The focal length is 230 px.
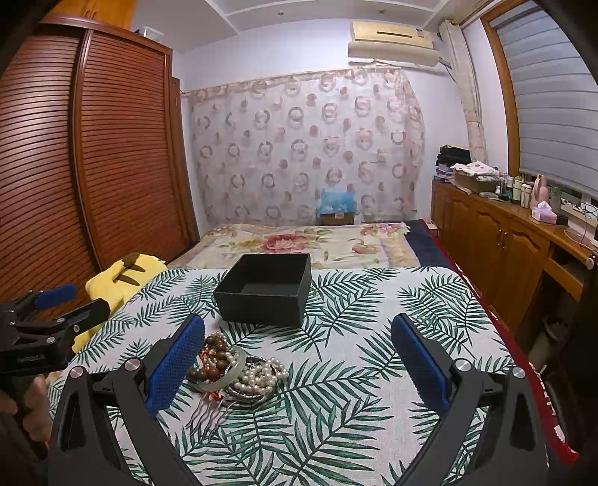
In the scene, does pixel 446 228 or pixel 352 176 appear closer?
pixel 446 228

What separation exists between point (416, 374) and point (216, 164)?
2.431 metres

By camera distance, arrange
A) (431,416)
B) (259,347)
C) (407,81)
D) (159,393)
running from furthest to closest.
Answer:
(407,81)
(259,347)
(431,416)
(159,393)

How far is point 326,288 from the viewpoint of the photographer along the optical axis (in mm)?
404

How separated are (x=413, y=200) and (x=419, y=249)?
1.133 meters

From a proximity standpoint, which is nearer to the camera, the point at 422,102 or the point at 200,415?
the point at 200,415

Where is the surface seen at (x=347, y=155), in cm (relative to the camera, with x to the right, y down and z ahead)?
(46.8, -90.9, 199.6)

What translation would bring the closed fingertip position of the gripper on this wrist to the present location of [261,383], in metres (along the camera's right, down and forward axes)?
(-0.040, 0.104, 0.089)

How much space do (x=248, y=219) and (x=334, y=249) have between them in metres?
1.348

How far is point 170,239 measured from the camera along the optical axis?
1.248m

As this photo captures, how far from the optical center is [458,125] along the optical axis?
1.621 m

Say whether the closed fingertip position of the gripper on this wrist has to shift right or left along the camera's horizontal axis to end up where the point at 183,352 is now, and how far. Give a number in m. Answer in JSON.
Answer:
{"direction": "left", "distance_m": 0.051}

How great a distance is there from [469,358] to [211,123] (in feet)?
8.301

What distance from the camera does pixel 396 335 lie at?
4.02 inches

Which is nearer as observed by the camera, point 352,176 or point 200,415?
point 200,415

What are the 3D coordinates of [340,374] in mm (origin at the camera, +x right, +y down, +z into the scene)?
(49, 141, 237)

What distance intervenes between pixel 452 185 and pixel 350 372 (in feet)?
6.517

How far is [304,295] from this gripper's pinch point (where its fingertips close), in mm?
223

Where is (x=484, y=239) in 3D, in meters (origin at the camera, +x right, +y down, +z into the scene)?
(1.243, -0.090, 1.162)

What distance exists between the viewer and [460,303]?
1.006 ft

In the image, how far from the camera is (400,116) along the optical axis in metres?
1.732

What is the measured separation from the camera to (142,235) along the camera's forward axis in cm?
101.0

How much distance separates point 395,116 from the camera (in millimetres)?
1741

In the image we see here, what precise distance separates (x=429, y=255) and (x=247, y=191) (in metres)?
1.782

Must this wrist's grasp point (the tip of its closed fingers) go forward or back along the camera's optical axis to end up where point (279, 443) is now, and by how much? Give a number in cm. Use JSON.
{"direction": "forward", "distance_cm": 3.5}

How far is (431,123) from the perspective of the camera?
5.586 ft

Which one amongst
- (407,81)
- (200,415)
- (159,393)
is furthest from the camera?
(407,81)
